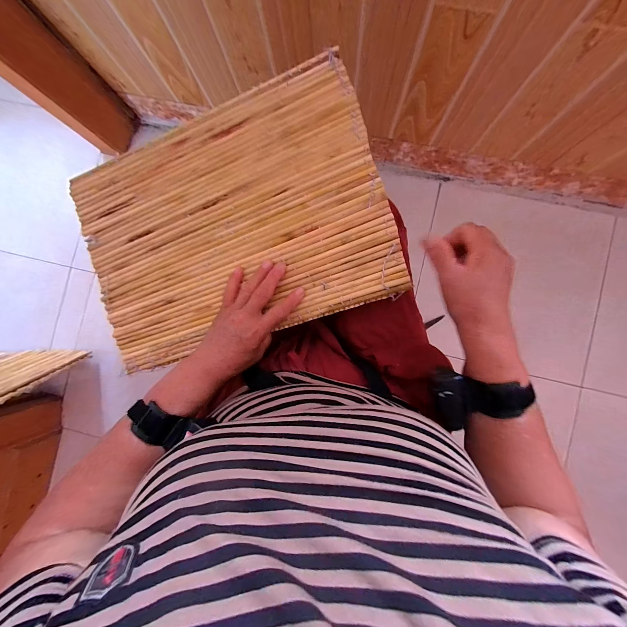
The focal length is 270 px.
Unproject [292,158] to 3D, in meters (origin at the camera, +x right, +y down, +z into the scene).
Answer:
(-0.028, -0.207, 0.357)

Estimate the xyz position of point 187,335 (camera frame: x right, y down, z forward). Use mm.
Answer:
(-186, 32, 394)

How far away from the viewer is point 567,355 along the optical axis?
741 mm

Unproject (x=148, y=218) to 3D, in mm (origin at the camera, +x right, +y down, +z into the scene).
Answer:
(-241, -139, 392)

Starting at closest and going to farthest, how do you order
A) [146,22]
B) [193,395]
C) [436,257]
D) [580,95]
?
[436,257] < [193,395] < [580,95] < [146,22]

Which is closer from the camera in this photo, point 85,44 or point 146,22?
point 146,22

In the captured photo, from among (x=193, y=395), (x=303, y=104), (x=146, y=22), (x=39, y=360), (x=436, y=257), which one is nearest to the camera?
(x=436, y=257)

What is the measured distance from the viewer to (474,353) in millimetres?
279

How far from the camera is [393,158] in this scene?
0.763m

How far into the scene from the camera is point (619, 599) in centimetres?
15.9

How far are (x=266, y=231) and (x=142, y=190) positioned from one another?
0.651 ft

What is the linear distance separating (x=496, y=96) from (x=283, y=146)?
0.487 metres

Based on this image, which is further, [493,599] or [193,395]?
[193,395]

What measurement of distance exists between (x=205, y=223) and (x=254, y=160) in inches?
4.32

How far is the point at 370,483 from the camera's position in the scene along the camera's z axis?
0.627 ft

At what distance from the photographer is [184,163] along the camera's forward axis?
14.79 inches

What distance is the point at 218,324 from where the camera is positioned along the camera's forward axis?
0.346 meters

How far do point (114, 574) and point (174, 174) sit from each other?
426 mm

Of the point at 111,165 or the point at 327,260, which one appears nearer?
the point at 327,260

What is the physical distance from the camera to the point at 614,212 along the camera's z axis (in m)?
0.742

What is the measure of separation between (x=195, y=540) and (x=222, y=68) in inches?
32.74

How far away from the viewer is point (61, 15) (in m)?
0.560

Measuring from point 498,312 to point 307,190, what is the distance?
0.882ft
